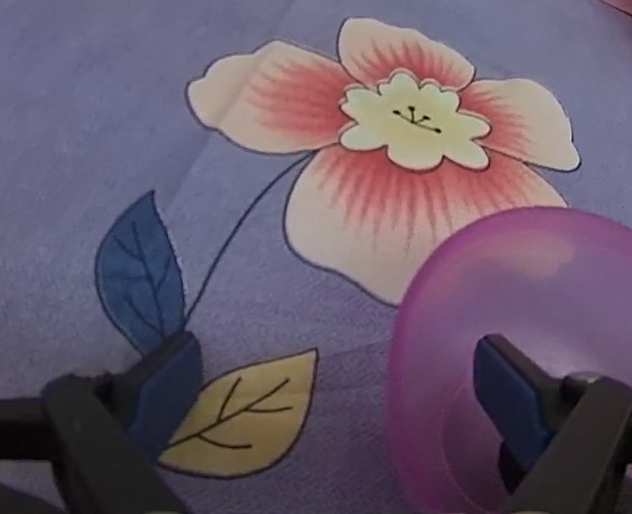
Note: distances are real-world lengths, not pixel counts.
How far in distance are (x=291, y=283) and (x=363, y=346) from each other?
28 mm

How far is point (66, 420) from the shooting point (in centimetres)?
8.4

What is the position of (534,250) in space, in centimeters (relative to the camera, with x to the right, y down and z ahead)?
(5.8, -0.1, 16.1)

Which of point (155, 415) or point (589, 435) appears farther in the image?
point (155, 415)

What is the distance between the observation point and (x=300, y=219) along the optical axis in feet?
0.658

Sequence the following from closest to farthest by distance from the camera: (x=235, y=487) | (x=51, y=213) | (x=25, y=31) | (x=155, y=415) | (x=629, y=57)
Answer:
1. (x=155, y=415)
2. (x=235, y=487)
3. (x=51, y=213)
4. (x=25, y=31)
5. (x=629, y=57)

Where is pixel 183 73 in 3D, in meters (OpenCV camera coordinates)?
(-0.052, -0.070, 0.233)

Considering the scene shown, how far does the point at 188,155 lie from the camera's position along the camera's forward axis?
0.207m

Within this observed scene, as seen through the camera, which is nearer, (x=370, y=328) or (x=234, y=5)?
(x=370, y=328)

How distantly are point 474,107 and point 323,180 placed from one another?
3.49 inches

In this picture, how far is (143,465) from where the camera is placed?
75 mm

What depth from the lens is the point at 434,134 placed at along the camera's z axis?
0.795 feet

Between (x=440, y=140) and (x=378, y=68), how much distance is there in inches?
1.89

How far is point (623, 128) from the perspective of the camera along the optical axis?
281 mm

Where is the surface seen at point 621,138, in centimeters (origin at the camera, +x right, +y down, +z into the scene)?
(14.7, -5.5, 27.5)

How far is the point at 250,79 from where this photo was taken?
0.239 m

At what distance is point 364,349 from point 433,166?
0.282 ft

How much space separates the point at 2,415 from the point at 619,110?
307 mm

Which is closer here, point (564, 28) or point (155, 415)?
point (155, 415)

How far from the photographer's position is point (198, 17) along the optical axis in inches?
10.18

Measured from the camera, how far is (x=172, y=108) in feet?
0.719

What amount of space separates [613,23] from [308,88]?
251 mm

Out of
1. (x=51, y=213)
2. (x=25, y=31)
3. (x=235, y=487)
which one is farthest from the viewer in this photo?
(x=25, y=31)
